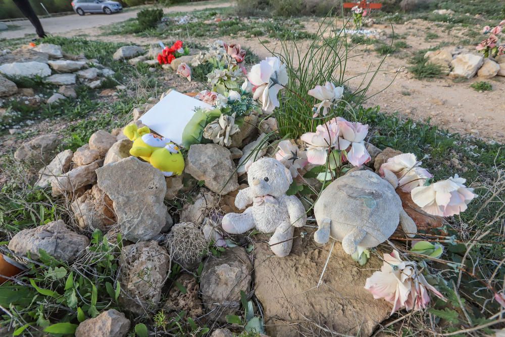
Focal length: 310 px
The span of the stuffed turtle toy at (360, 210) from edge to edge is 16.7 cm.
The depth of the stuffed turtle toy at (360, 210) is 58.0 cm.
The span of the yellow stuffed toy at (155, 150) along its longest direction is 18.1 cm.
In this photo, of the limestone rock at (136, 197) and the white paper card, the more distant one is the white paper card.
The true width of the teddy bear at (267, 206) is 17.1 cm.
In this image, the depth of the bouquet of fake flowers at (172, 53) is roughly 188.4 cm.
